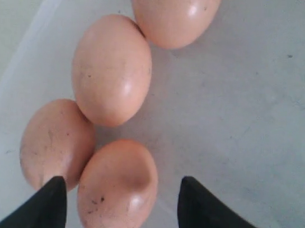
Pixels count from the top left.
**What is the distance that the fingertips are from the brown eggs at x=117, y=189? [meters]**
Approximately 0.012 m.

